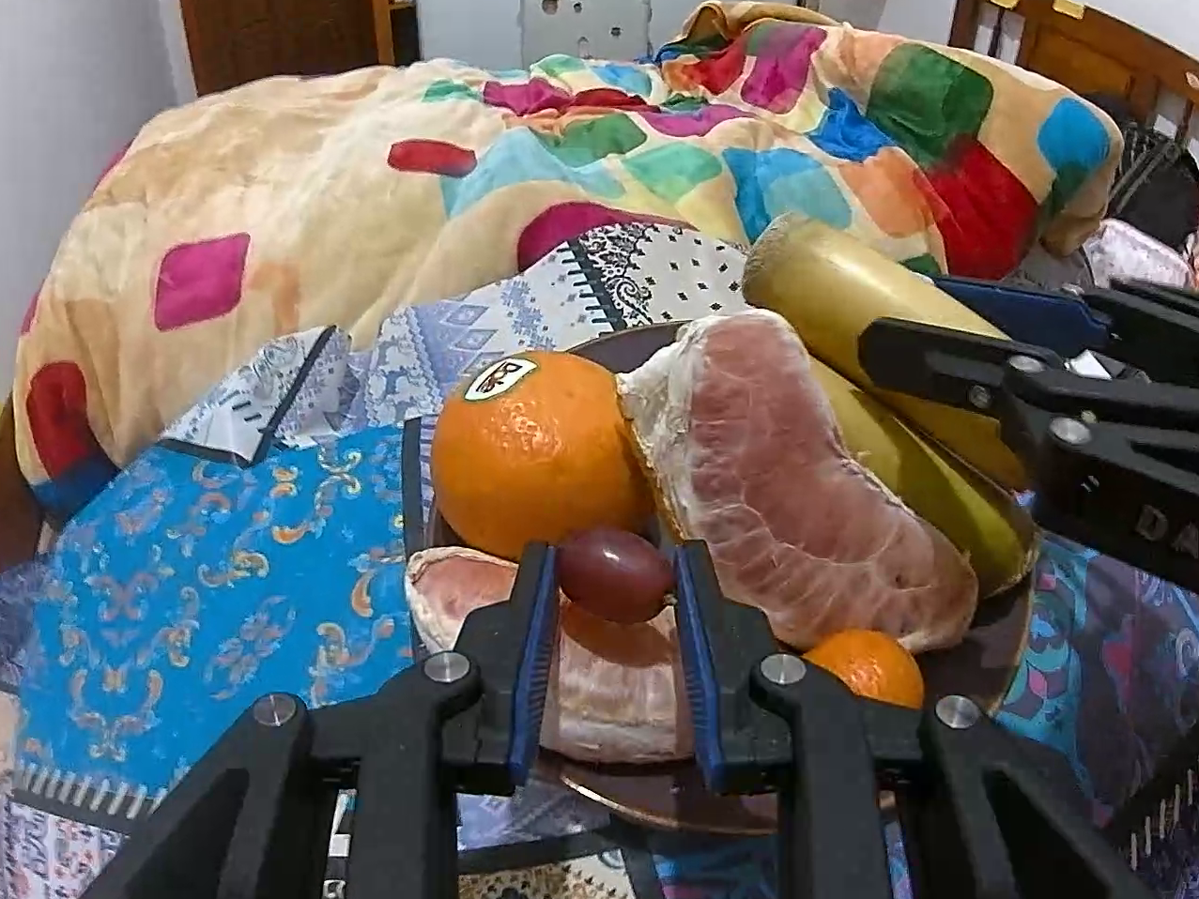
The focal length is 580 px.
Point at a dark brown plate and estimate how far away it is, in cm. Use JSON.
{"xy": [991, 658], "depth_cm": 12.9}
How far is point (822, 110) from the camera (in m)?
0.64
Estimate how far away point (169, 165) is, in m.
0.40
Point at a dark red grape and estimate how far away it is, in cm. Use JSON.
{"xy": [615, 585], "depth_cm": 10.8}
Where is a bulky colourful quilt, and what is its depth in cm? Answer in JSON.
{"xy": [526, 184], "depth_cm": 37.4}
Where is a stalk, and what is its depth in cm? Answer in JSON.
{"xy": [845, 297], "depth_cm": 14.6}
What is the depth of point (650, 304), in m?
0.33
